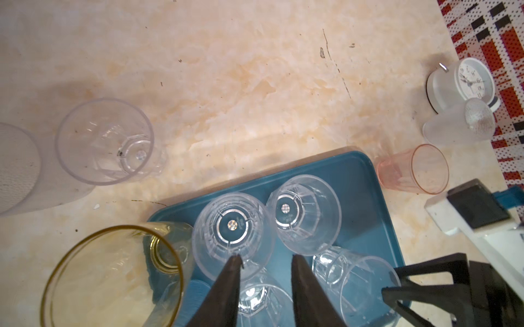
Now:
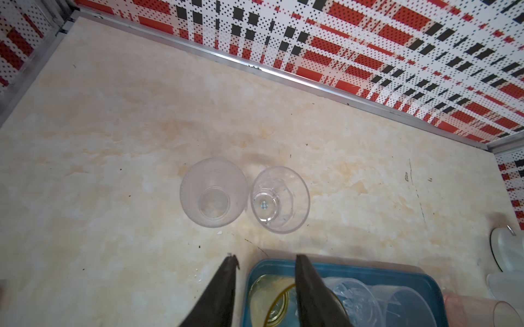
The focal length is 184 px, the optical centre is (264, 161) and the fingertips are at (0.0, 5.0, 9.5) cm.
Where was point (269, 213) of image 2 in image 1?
[152, 161]
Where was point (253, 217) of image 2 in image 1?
[133, 173]
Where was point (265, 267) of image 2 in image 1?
[166, 217]
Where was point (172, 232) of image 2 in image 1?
[34, 230]
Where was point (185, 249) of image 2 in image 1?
[59, 239]
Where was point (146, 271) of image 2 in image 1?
[20, 279]
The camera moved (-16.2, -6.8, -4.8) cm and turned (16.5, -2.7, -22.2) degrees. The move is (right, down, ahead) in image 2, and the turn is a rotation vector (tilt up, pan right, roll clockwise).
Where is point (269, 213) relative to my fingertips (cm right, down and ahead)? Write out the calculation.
In image 1: (152, 161)
Lens distortion: small
Without the rotation = (152, 161) rotated by (-16.5, 2.7, 22.2) degrees = (161, 172)
Disparity in x = 161 - 269 = -108 px
Pixels from centre = 161 - 264 = -103 px
Depth = (focal length × move right - pixels from centre × move ahead) / disparity = (184 × (-16.2) - (-103) × (-4.8)) / (-108) = (-2980.8 - 494.4) / (-108) = -3475.2 / (-108) = 32.2 cm
Right of the camera ≈ 0.8 cm
Down from the camera ≈ 8.4 cm
Offset = (right, down, depth) - fingertips = (0.8, 8.4, 32.2) - (0.0, 5.0, 9.5) = (0.8, 3.4, 22.7) cm
Between the fingers? no
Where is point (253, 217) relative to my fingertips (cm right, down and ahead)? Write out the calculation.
In image 1: (133, 173)
Lens distortion: small
Without the rotation = (133, 173) rotated by (-16.5, 2.7, 22.2) degrees = (138, 176)
Disparity in x = 138 - 253 = -115 px
Pixels from centre = 138 - 264 = -126 px
Depth = (focal length × move right - pixels from centre × move ahead) / disparity = (184 × (-16.2) - (-126) × (-4.8)) / (-115) = (-2980.8 - 604.8) / (-115) = -3585.6 / (-115) = 31.2 cm
Right of the camera ≈ -2.0 cm
Down from the camera ≈ 8.8 cm
Offset = (right, down, depth) - fingertips = (-2.0, 8.8, 31.2) - (0.0, 5.0, 9.5) = (-2.0, 3.8, 21.7) cm
Between the fingers? no
